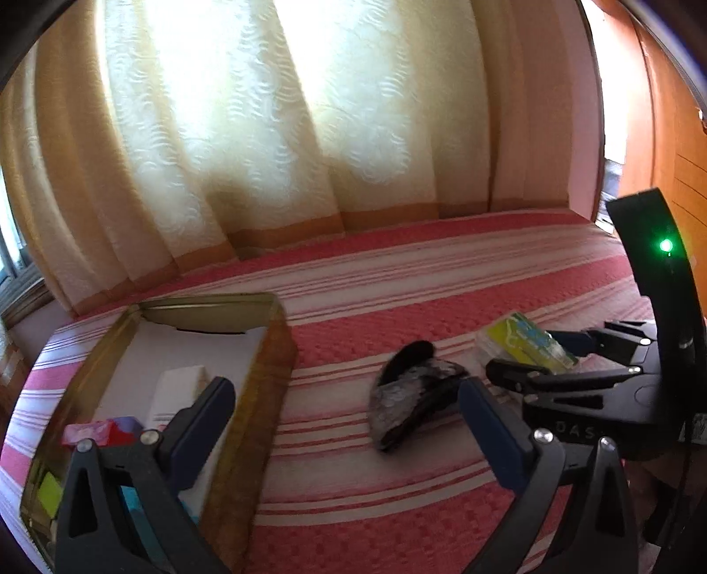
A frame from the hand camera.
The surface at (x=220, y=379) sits 0.10 metres from the camera.
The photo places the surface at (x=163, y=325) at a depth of 0.25 metres.
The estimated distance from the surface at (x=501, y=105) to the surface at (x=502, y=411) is 0.43 metres.
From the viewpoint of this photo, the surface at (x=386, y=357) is 0.21 metres away.
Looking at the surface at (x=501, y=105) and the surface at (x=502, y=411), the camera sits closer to the surface at (x=502, y=411).
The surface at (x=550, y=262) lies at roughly 0.28 metres from the camera.
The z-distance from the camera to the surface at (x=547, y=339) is 0.15 metres.
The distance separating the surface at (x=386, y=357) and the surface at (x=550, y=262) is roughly 0.26 metres.
